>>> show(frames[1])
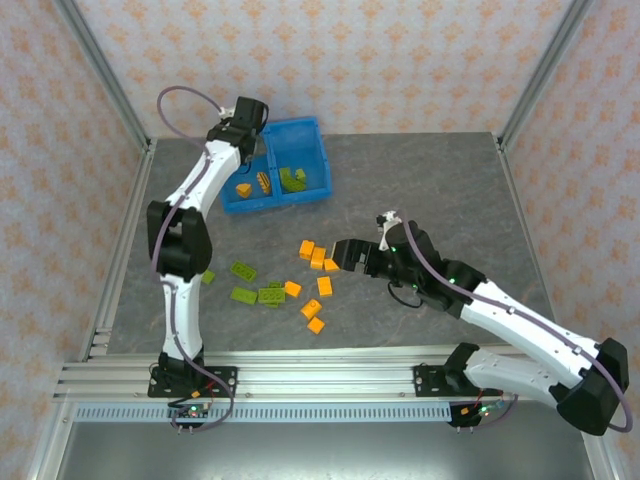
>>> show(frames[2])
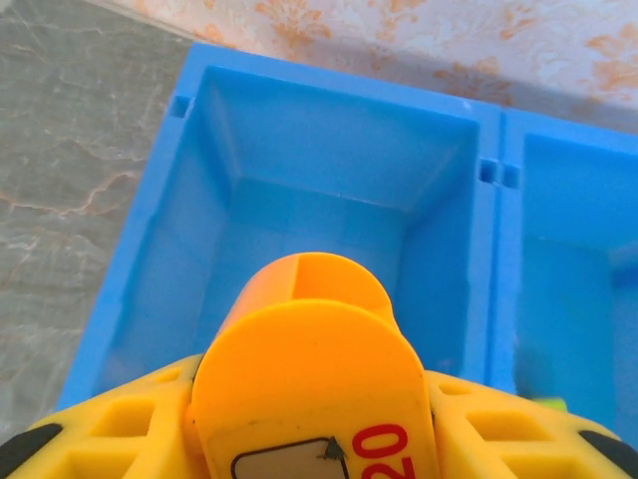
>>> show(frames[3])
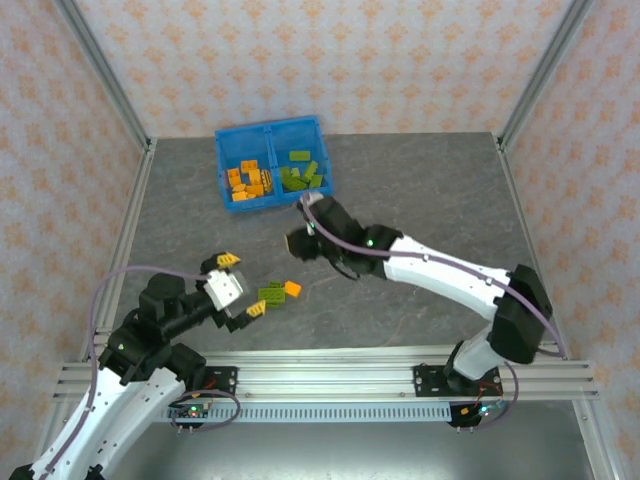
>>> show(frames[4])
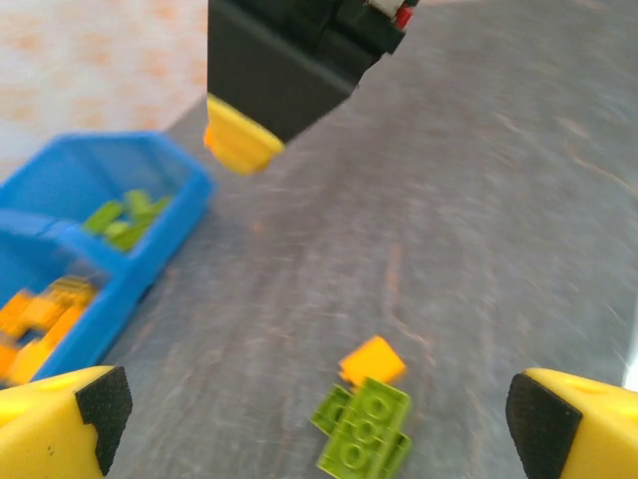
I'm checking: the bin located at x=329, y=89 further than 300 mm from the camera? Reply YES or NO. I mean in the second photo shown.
NO
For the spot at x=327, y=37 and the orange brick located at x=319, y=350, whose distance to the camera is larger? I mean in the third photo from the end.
the spot at x=327, y=37
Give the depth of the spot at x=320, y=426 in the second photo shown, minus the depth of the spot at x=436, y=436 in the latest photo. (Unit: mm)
-206 mm
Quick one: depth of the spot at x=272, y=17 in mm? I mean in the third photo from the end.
293 mm
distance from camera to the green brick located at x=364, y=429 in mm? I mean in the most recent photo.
246 mm
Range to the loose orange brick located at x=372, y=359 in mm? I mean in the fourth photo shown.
299 mm
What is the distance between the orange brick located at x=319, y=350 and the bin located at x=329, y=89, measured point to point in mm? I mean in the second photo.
152 mm
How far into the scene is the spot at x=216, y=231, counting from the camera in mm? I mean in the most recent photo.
478 mm
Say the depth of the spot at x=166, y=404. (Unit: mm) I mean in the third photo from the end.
69 mm
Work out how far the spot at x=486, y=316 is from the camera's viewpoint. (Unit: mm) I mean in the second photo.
157 mm
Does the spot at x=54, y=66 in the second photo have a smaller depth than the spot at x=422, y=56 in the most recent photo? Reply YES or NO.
YES
